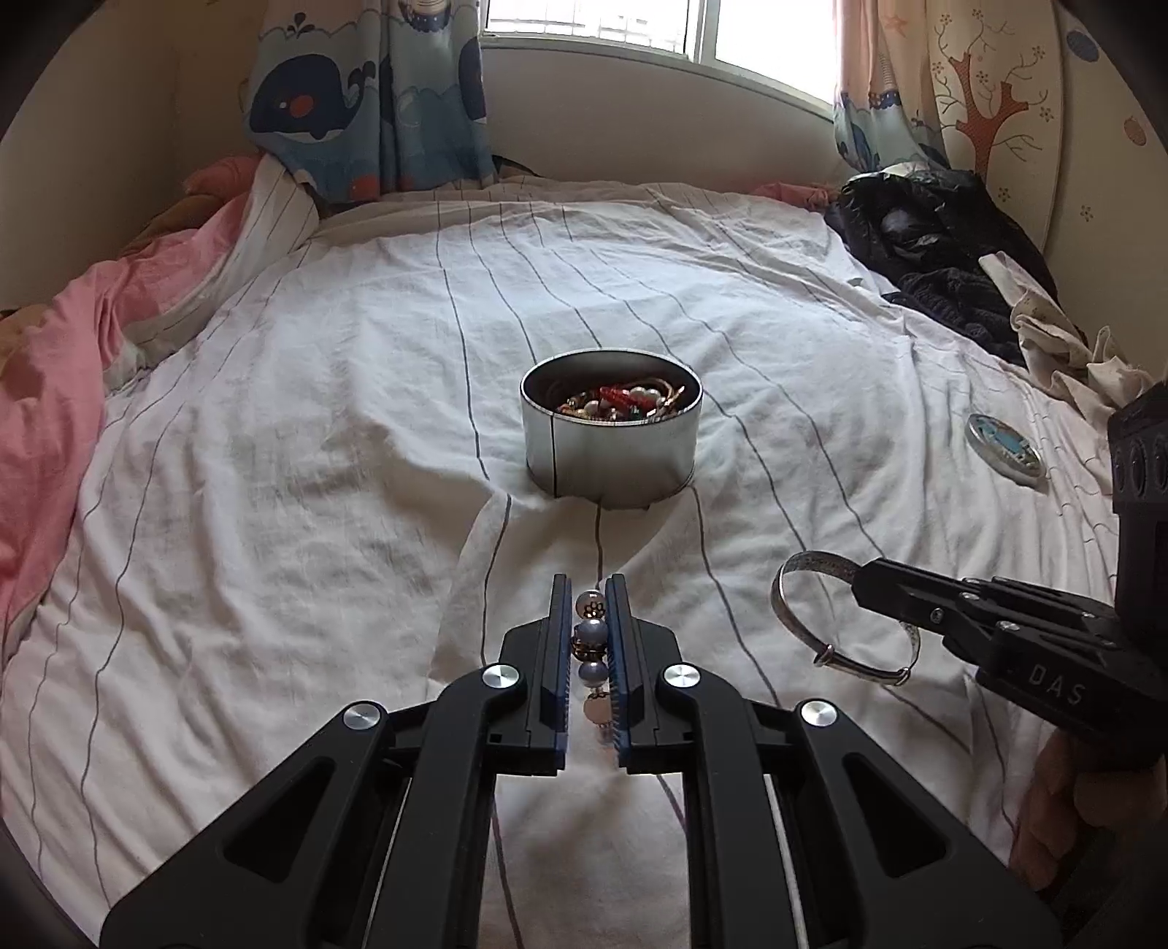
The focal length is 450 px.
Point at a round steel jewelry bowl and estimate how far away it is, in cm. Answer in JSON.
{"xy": [639, 463], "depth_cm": 21.7}
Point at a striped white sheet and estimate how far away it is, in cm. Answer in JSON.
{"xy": [314, 522], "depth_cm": 18.8}
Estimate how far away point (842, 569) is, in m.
0.174
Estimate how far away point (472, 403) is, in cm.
29.1
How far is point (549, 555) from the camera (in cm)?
19.5
